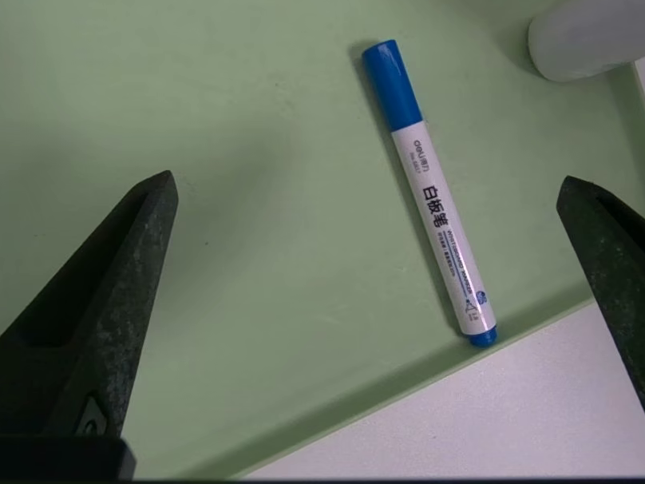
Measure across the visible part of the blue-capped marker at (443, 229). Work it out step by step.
Physical span ≈ 14.5 cm
Opposite edges: (377, 44), (486, 346)
Span in the image = sqrt((486 - 377)^2 + (346 - 44)^2) = 321 px
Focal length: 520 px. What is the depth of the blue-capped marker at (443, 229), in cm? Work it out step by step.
Distance = focal length * physical span / span in the image = 520 * 14.5 / 321 = 23.5 cm
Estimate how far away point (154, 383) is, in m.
0.221
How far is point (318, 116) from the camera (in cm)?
23.2
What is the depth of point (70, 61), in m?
0.212
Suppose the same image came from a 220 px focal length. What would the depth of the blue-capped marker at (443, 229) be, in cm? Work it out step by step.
Distance = focal length * physical span / span in the image = 220 * 14.5 / 321 = 9.9 cm
